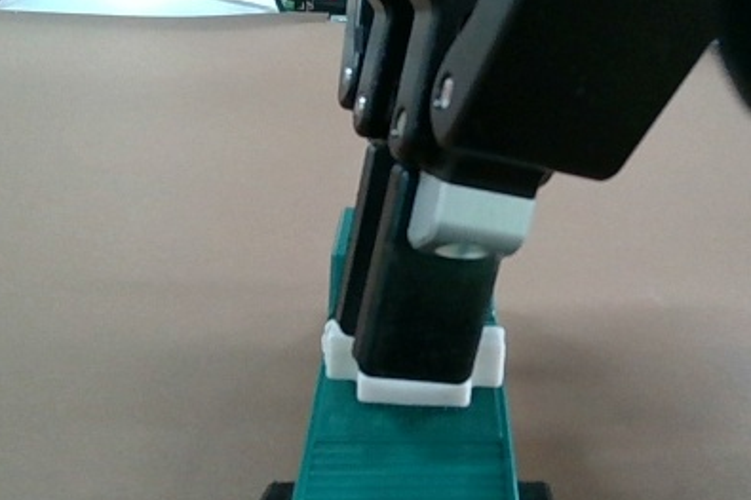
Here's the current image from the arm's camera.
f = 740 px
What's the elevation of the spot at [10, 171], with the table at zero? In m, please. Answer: It's 0.000 m up.
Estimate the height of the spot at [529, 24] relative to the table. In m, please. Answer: It's 0.116 m up.
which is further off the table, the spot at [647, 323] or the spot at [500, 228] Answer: It's the spot at [500, 228].
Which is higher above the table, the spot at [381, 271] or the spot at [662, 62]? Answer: It's the spot at [662, 62].
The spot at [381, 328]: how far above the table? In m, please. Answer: It's 0.055 m up.
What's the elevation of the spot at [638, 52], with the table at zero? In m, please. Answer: Its height is 0.113 m.
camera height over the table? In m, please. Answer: It's 0.138 m up.
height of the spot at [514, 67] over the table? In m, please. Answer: It's 0.110 m up.
